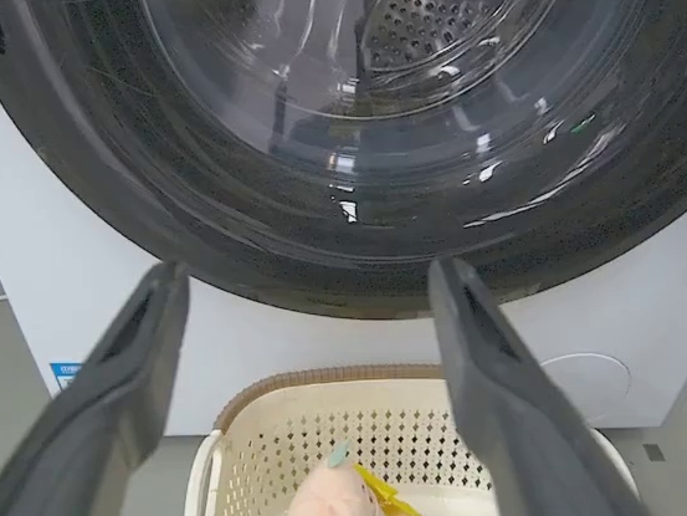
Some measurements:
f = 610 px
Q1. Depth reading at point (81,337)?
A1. Depth: 52.2 cm.

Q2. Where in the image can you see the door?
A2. (93,134)

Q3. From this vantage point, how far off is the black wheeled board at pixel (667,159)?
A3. I can't spot any black wheeled board.

